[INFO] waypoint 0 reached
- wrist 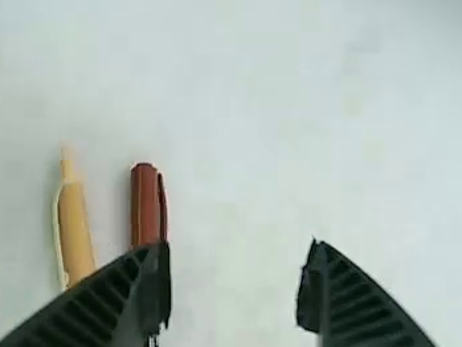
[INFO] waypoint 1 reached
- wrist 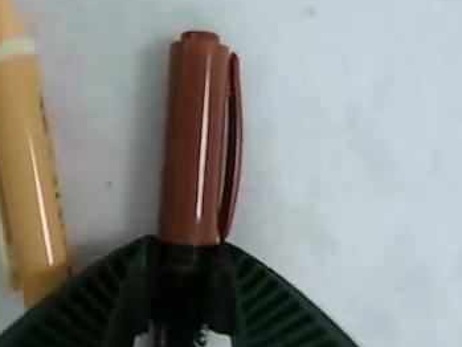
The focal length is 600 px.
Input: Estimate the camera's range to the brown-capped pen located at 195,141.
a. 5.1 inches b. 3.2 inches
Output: a
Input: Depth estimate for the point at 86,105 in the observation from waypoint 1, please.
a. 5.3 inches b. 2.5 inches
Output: a
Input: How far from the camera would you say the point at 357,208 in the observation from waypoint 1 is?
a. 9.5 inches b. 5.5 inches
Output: b
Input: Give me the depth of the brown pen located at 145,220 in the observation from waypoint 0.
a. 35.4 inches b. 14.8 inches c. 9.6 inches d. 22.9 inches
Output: c
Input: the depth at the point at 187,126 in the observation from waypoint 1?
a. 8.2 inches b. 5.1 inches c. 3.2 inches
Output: b
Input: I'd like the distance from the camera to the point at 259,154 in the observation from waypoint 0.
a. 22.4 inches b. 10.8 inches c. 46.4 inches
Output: b
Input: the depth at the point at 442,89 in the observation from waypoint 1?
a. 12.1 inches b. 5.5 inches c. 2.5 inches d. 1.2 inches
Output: b
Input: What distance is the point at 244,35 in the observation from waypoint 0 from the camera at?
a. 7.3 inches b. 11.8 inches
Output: b
